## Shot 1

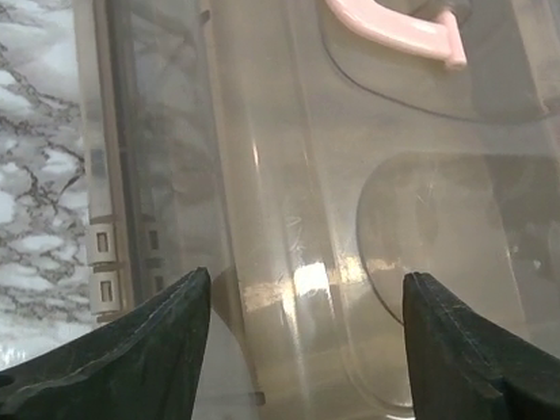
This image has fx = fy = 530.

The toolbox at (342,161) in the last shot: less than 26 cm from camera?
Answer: yes
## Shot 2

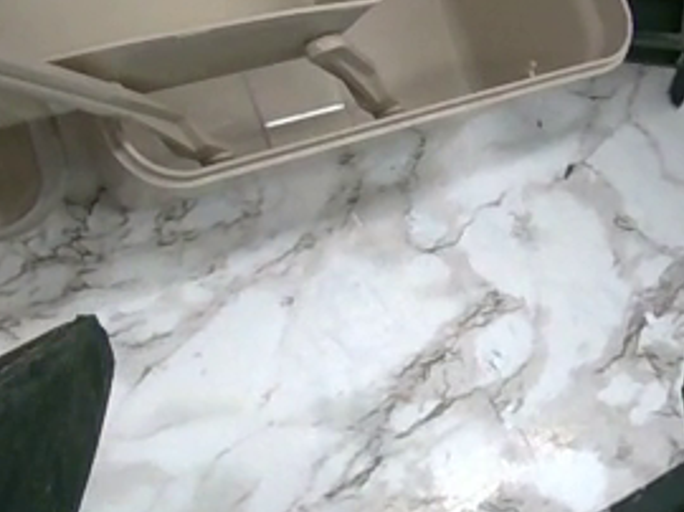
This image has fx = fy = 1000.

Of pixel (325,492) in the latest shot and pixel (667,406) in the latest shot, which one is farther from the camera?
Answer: pixel (667,406) in the latest shot
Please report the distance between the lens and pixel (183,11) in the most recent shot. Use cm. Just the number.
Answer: 31.1
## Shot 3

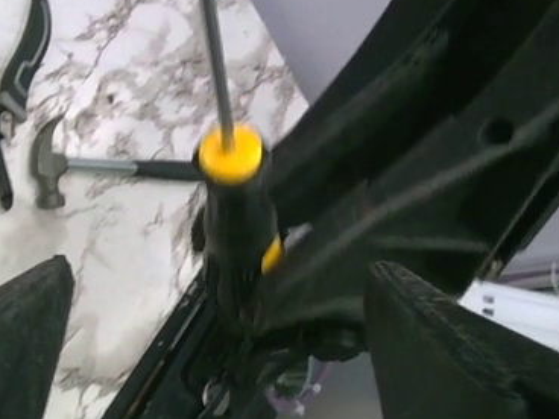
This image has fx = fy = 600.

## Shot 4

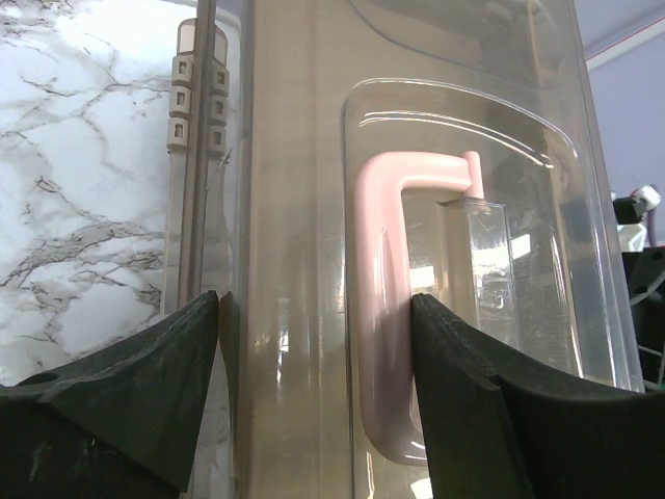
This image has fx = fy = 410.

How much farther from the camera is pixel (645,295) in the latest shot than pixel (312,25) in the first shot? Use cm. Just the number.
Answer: 11.5
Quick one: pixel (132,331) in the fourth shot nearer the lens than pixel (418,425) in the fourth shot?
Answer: no
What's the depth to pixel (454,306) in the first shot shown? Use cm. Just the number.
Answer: 10.9
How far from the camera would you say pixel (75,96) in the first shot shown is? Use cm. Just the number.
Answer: 35.1
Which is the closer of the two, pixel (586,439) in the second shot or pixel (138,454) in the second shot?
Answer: pixel (138,454) in the second shot
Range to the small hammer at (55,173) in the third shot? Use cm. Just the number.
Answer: 38.7
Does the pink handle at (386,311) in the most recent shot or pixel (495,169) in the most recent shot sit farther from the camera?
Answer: pixel (495,169) in the most recent shot
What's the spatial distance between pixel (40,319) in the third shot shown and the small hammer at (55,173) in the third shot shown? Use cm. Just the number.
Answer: 28.4
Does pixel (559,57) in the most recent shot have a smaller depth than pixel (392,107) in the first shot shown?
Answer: no
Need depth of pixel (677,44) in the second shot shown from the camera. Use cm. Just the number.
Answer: 42.9
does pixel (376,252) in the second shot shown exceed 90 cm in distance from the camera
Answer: no
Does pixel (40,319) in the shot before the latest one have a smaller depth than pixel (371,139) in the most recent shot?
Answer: yes
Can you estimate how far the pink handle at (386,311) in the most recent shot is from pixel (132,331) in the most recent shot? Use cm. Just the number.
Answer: 21.8
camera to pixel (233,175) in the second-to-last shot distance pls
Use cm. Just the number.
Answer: 13.0
